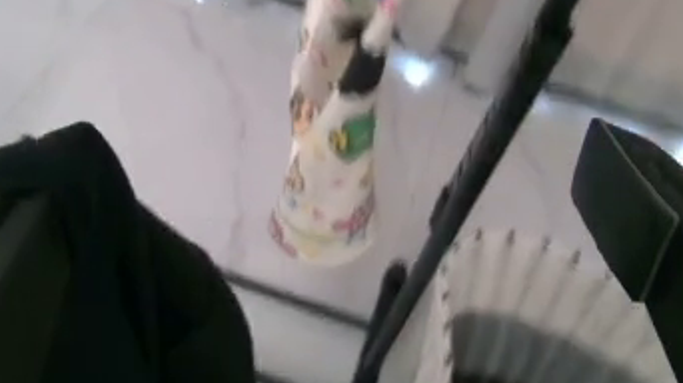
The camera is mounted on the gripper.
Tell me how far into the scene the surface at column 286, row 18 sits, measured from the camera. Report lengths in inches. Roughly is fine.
59

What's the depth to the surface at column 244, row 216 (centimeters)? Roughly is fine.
120

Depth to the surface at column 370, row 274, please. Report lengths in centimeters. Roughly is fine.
118

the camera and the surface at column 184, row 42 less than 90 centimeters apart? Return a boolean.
false

